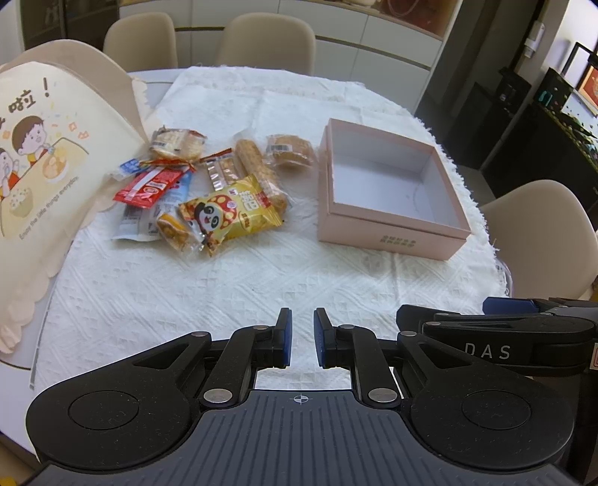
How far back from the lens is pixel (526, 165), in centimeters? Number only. 161.1
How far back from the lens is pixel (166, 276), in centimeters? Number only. 29.7
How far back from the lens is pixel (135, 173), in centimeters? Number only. 33.7
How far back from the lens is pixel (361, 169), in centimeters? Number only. 46.4
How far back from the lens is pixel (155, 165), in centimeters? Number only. 35.8
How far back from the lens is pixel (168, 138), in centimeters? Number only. 37.5
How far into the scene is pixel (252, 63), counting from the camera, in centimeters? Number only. 95.9
